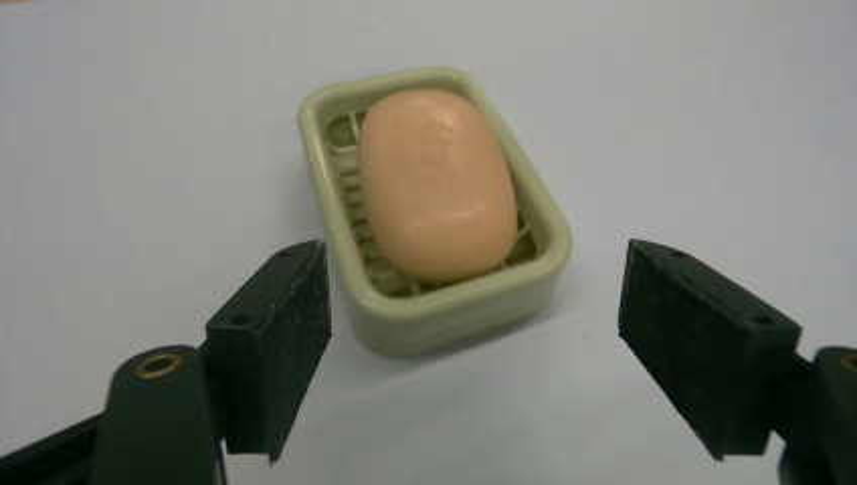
**Grasp planning: width of the peach-coloured soap bar? Reply in plain English.**
For the peach-coloured soap bar, the width is 2.1 inches.

**What would you say the width of the pale green soap dish is? Reply in plain English.**
The pale green soap dish measures 3.3 inches across.

**i need the depth for the pale green soap dish
Reply in plain English.**
Along the camera's viewing axis, the pale green soap dish is 5.6 inches out.

